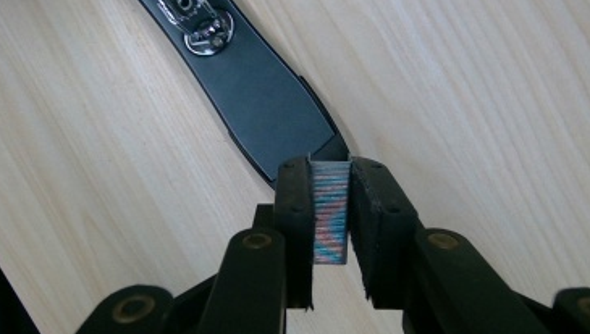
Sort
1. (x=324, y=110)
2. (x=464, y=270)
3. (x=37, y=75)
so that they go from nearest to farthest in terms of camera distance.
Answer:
(x=464, y=270) → (x=324, y=110) → (x=37, y=75)

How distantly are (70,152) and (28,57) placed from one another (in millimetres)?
61

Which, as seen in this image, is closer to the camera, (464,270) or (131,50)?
(464,270)

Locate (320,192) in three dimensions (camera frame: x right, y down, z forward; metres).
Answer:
(0.007, 0.007, 0.100)

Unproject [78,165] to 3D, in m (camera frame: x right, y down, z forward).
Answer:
(-0.130, -0.001, 0.211)

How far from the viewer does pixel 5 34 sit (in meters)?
0.206

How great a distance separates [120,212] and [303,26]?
0.153 metres

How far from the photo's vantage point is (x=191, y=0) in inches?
6.56

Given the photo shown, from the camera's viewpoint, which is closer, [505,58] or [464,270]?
[464,270]

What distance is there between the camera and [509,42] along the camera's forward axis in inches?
7.53

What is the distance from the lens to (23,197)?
0.703ft

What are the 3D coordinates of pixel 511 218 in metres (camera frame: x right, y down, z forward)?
(0.125, 0.030, 0.200)

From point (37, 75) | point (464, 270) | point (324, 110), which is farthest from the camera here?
point (37, 75)

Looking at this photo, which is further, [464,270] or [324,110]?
[324,110]

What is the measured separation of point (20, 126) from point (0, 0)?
0.073 meters

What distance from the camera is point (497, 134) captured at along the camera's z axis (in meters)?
0.196

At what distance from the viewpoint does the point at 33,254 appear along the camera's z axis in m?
0.217

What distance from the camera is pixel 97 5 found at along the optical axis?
20.1 cm

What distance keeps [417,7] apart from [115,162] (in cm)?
19.5

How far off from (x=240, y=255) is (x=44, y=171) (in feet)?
0.664

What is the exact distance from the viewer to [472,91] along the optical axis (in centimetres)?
19.5

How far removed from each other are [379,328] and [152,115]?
0.185 m

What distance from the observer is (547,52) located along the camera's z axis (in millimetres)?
191
